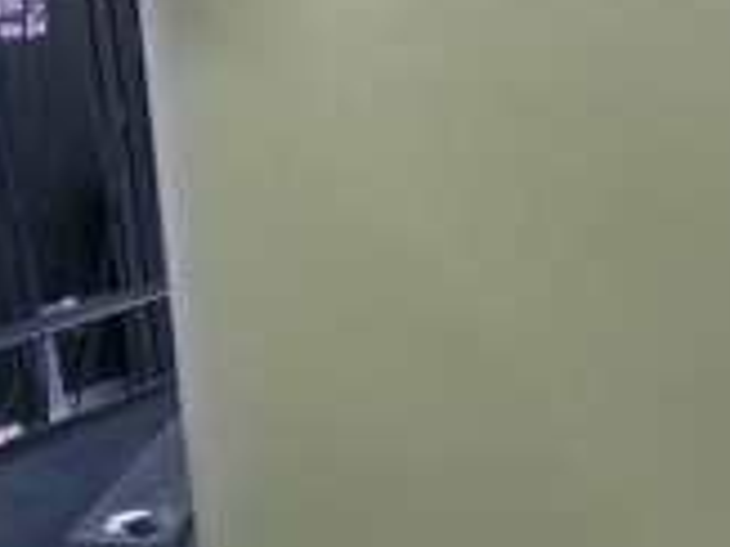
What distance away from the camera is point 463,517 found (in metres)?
0.055

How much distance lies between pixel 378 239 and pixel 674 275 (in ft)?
0.051

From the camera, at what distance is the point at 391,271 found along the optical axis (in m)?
0.052

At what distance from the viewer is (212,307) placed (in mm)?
57

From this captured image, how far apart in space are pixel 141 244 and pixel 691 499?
141.4cm

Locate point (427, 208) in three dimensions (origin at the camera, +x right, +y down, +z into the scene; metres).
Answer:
(0.003, -0.003, 0.051)

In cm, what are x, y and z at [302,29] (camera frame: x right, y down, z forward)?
(-0.3, -1.2, 5.1)

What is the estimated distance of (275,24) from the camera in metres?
0.051

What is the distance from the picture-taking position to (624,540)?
0.175ft

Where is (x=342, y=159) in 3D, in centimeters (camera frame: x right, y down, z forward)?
(-0.1, -0.6, 5.2)

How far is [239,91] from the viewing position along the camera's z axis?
0.174 ft

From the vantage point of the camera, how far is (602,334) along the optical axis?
0.051 meters

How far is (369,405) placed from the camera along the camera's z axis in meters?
0.054

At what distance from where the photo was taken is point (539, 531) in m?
0.054

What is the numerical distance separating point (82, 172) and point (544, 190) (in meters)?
1.968

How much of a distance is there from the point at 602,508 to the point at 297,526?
0.018 meters
